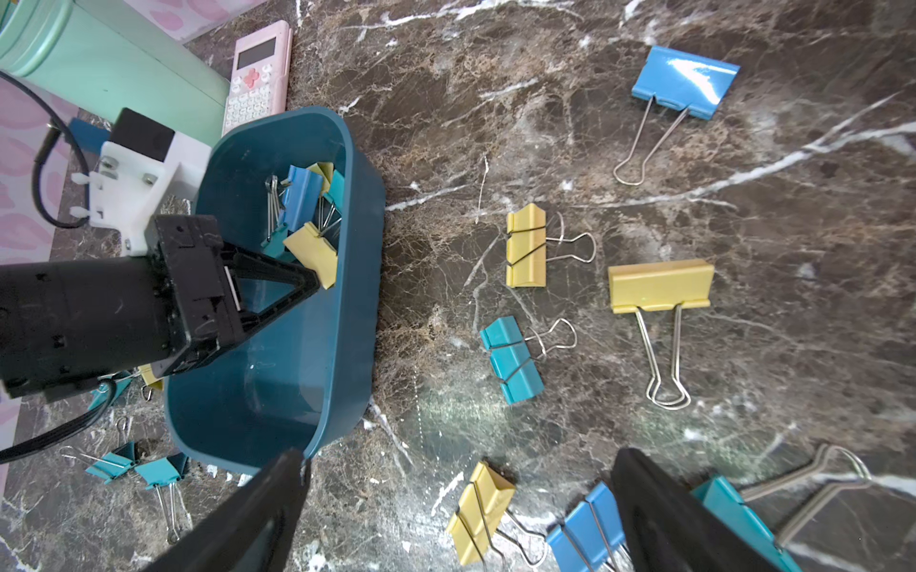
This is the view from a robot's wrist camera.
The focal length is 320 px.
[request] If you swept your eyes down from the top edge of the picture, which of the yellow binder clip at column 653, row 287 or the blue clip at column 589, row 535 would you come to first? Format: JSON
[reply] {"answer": "the yellow binder clip"}
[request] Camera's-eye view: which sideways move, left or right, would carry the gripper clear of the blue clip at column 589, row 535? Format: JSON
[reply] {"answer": "left"}
